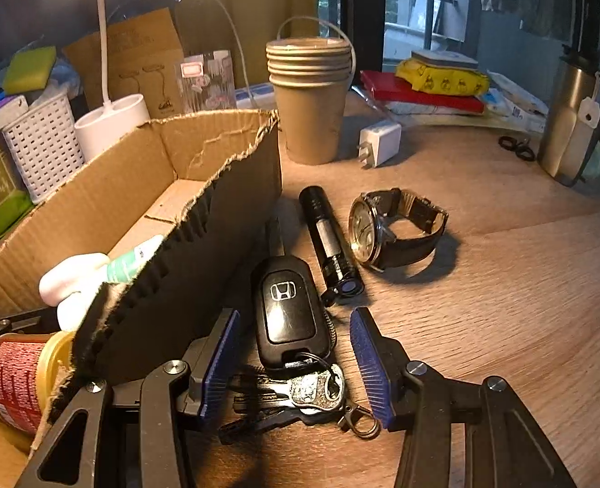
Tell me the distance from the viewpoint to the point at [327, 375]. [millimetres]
121 millimetres
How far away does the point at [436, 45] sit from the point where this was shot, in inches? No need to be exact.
63 inches
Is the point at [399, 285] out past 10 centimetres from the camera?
yes
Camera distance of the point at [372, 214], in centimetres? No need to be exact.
15 centimetres
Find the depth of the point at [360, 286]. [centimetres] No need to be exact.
15 centimetres
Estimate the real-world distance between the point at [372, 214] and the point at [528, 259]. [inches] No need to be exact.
6 inches
